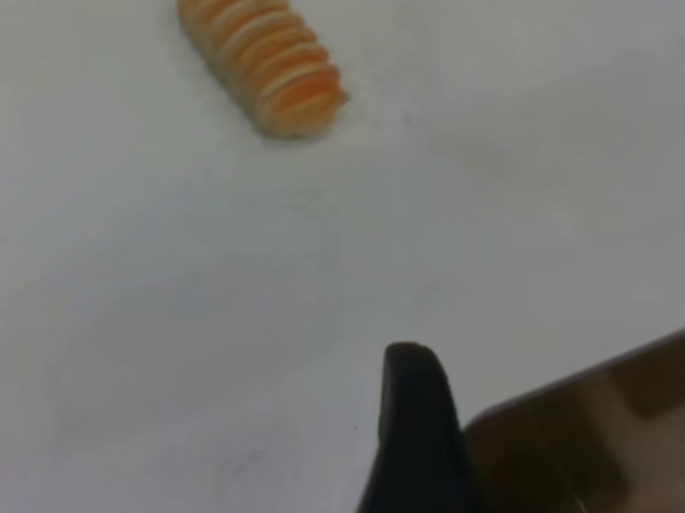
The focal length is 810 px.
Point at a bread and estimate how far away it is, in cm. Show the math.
Position in the image: (262, 46)
Endpoints: (218, 79), (299, 15)
Size in pixels = sqrt((299 - 218)^2 + (79 - 15)^2) = 103 px
Real size ≈ 6.5 cm
Distance from the camera = focal length * real size / size in pixels = 810 * 6.5 / 103 = 51.1 cm
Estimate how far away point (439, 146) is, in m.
0.496
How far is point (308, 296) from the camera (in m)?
0.453
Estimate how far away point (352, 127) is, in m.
0.506
